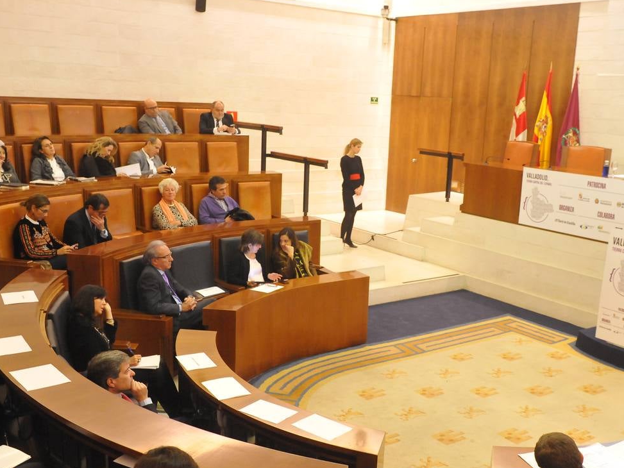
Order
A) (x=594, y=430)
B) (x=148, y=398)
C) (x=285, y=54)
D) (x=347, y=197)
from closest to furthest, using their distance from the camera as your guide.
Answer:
(x=148, y=398) < (x=594, y=430) < (x=347, y=197) < (x=285, y=54)

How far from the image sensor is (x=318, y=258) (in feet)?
20.8

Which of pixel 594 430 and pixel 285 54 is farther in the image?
pixel 285 54

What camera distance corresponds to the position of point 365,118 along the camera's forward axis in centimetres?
1115

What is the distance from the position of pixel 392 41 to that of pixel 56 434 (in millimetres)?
9690

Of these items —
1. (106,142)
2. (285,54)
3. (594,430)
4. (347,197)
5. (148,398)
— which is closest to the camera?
(148,398)

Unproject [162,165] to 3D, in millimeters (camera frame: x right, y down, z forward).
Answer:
(-1481, -677, 6988)

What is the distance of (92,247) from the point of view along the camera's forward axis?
194 inches

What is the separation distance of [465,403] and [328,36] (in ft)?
23.2

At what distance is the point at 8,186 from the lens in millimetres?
5730

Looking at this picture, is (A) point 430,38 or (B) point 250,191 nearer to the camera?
(B) point 250,191

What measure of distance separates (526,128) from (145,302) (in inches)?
242

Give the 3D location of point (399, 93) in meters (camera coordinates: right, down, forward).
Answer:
(1.42, -2.28, 11.12)

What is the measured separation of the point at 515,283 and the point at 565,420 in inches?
113

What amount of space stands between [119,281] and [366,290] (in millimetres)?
2046

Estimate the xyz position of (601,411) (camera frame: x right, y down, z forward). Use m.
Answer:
(2.06, 1.26, 4.75)

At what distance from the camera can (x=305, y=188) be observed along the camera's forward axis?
707 centimetres

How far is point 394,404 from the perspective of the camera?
4762mm

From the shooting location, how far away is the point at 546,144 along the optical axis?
872 cm

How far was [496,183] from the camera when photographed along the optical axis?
756 centimetres

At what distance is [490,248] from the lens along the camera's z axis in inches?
301

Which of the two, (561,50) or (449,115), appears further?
(449,115)

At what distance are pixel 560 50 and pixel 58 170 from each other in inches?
242
